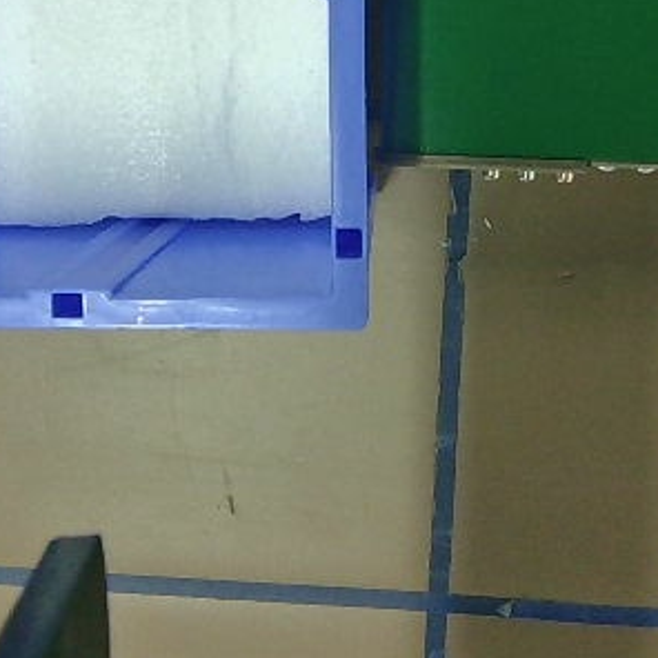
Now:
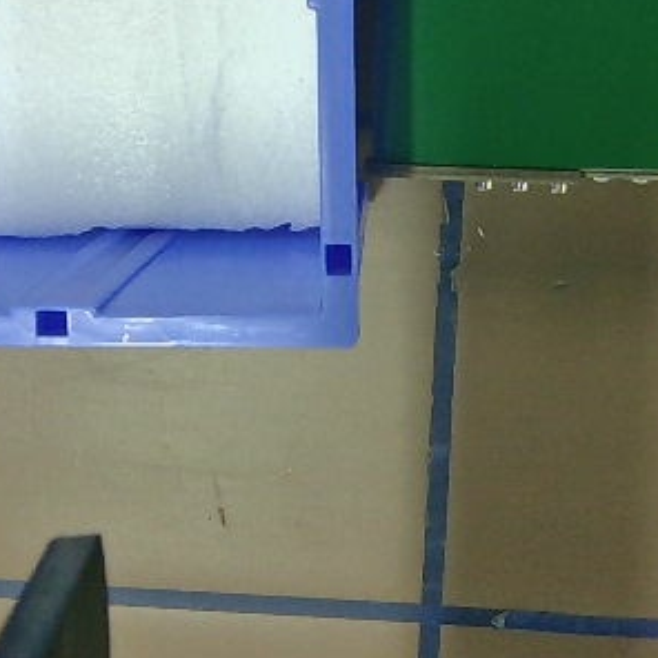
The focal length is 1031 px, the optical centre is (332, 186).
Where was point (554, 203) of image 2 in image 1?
[560, 193]
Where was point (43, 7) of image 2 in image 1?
[58, 0]
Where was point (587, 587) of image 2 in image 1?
[593, 577]
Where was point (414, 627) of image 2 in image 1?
[421, 616]
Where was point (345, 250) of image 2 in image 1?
[355, 234]
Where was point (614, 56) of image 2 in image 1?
[620, 47]
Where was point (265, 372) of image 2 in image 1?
[274, 361]
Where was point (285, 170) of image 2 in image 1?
[296, 159]
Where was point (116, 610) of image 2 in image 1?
[126, 601]
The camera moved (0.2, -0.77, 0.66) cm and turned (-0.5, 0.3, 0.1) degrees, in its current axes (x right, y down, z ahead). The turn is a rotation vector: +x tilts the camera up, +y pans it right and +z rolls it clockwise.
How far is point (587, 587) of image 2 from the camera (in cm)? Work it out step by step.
Same point in image 1: (593, 577)
Lens distortion: small
With the camera's turn undone = (593, 577) rotated by (0.5, -0.3, -0.1) degrees = (587, 566)
Parallax in y = 566 − 587 = -21 px
Pixels from centre = 566 − 186 = 380 px
Depth = (focal length × move down − pixels from centre × move ahead) ÷ parallax = (1031 × (-0.77) − 380 × 0.66) ÷ (-21) = (-793.87 − 250.8) ÷ (-21) = -1044.67 ÷ (-21) = 49.7 cm
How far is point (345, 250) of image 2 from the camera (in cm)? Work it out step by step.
Same point in image 1: (355, 234)
Lens distortion: small
With the camera's turn undone = (355, 234) rotated by (0.5, -0.3, -0.1) degrees = (350, 225)
Parallax in y = 225 − 250 = -25 px
Pixels from centre = 225 − 186 = 39 px
Depth = (focal length × move down − pixels from centre × move ahead) ÷ parallax = (1031 × (-0.77) − 39 × 0.66) ÷ (-25) = (-793.87 − 25.74) ÷ (-25) = -819.61 ÷ (-25) = 32.8 cm
